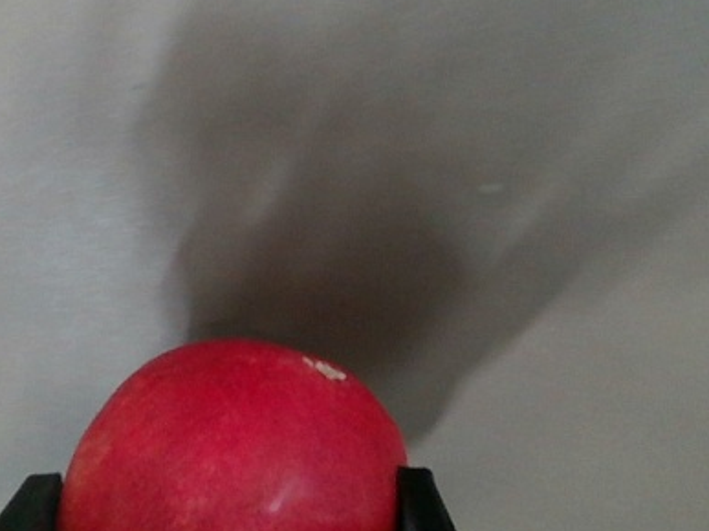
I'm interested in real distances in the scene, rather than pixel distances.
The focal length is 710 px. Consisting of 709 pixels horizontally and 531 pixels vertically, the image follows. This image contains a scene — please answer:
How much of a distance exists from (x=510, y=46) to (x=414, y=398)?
0.091 m

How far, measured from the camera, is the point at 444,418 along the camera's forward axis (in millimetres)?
193

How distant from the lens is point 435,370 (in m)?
0.186

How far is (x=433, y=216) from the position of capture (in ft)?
0.546

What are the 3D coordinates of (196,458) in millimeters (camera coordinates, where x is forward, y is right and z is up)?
(124, -28, -34)

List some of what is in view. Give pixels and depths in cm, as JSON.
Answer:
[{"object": "red fruit", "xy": [231, 506], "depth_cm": 12.1}]

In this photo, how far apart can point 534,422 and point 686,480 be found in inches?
1.84

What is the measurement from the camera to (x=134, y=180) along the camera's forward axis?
163 millimetres

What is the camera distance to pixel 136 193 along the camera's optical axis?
16.4 cm

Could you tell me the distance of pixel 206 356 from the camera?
0.458ft

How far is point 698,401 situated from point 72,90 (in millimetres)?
172

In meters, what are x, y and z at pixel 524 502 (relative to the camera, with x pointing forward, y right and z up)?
(0.208, 0.047, -0.067)

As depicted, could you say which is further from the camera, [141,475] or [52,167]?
[52,167]

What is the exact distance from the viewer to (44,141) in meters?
0.158

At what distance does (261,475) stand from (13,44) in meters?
0.106

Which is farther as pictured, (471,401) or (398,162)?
(471,401)

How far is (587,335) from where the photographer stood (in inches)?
7.16

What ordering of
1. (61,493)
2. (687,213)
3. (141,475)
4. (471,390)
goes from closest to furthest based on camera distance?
(141,475), (61,493), (687,213), (471,390)
